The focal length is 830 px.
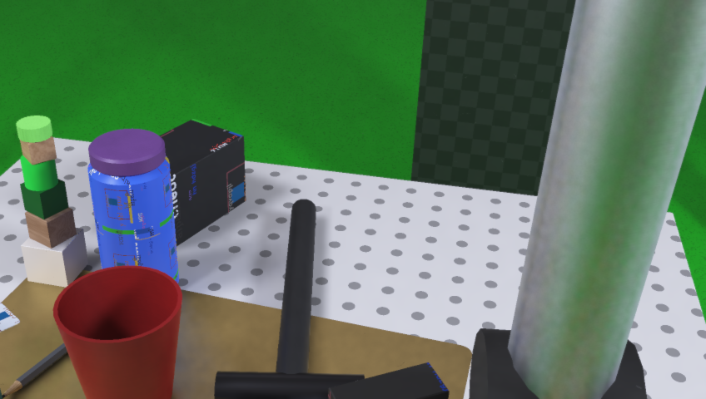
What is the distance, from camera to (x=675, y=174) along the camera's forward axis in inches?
14.68

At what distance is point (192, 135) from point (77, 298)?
27.2 centimetres

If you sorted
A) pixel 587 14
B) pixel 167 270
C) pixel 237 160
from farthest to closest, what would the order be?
pixel 237 160 > pixel 167 270 > pixel 587 14

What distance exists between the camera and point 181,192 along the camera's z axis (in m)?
0.782

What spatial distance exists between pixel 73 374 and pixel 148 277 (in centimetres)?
10.5

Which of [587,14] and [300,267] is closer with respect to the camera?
[587,14]

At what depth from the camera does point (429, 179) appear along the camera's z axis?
223.1 cm

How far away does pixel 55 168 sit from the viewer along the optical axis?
2.312ft

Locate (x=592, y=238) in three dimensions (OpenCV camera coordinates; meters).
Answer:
(0.110, 0.018, 0.381)

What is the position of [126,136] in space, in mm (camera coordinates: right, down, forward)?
(-187, -52, 682)

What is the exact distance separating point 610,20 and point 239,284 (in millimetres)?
495

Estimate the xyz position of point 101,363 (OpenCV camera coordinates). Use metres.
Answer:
(-0.169, 0.111, 0.559)

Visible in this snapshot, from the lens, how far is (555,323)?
416mm

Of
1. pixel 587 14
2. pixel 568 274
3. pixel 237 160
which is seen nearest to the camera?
pixel 587 14

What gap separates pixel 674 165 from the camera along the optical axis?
367 millimetres

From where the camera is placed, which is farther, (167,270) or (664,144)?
(167,270)

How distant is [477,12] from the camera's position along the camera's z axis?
6.497ft

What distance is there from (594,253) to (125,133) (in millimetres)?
434

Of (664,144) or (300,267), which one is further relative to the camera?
(300,267)

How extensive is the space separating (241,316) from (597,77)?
0.447 m

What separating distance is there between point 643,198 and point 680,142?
29 mm

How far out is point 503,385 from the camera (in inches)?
17.64

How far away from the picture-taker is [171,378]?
0.610 meters
